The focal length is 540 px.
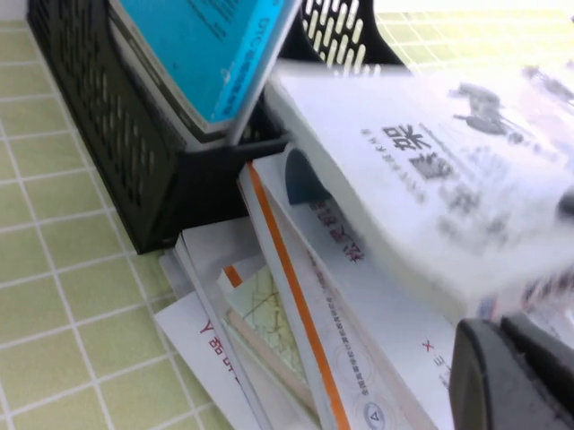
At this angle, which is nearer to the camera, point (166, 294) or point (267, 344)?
point (267, 344)

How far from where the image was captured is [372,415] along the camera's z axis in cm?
26.1

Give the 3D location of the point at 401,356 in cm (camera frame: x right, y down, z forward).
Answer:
(5.9, 6.6, 26.8)

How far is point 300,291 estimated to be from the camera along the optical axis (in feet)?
0.924

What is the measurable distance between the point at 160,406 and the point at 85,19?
235 mm

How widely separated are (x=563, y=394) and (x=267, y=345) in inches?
7.92

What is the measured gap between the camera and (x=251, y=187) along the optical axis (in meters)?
0.309

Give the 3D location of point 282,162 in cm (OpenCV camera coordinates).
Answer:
(0.1, -3.4, 30.5)

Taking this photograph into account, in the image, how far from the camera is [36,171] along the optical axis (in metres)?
0.358

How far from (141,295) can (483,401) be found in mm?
285

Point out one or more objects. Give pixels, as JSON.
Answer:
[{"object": "white book", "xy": [430, 179]}]

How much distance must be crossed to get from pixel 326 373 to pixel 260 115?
0.158 m

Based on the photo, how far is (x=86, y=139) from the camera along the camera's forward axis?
37.9cm

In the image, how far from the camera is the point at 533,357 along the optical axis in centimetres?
9.4

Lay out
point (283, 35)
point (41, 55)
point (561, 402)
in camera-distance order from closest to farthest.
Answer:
1. point (561, 402)
2. point (283, 35)
3. point (41, 55)

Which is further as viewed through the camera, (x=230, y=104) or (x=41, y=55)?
(x=41, y=55)

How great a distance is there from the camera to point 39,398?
0.947ft

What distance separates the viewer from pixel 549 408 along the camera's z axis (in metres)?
0.077
